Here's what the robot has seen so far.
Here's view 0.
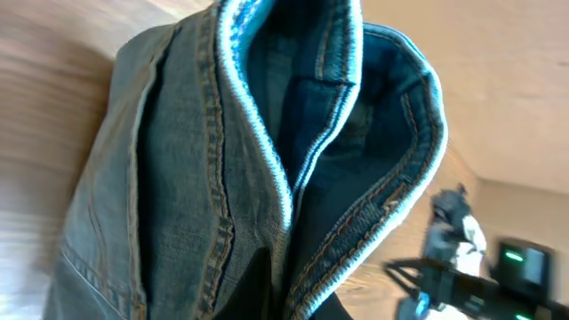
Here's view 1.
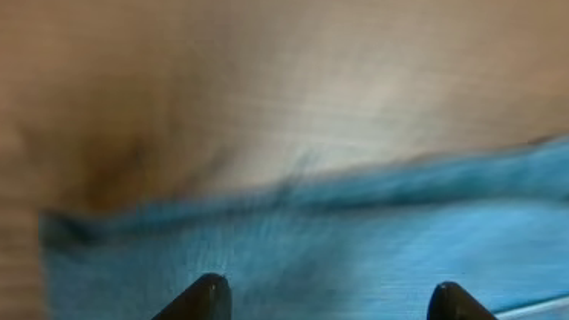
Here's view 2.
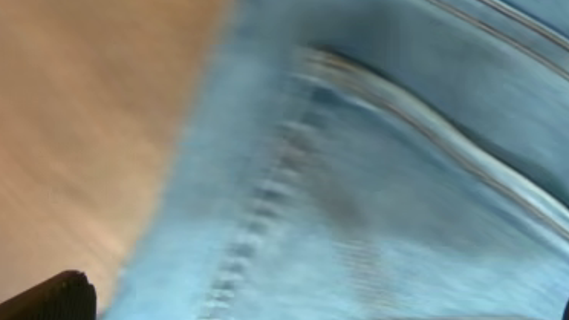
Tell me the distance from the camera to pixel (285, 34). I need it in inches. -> Approx. 7.9 inches
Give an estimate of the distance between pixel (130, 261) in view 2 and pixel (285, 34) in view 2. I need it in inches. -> Approx. 5.9 inches
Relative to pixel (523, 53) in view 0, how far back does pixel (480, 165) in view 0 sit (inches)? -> Approx. 21.5 inches
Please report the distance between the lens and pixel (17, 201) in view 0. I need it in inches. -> Approx. 8.7 inches
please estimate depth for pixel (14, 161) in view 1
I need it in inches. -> Approx. 7.3 inches
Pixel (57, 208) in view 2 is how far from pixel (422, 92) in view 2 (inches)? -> Approx. 8.0 inches
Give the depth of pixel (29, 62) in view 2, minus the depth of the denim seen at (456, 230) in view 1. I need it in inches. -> 2.1 inches
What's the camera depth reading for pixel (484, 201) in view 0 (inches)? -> Approx. 43.3 inches
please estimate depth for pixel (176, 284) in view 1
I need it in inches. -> Approx. 7.5 inches
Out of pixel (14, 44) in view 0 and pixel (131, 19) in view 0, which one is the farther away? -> Pixel (131, 19) in view 0
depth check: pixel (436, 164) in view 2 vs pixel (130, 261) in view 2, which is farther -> Pixel (130, 261) in view 2
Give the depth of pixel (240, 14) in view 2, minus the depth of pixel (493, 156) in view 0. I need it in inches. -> -24.2 inches
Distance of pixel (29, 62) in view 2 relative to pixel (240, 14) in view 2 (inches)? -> Approx. 4.6 inches
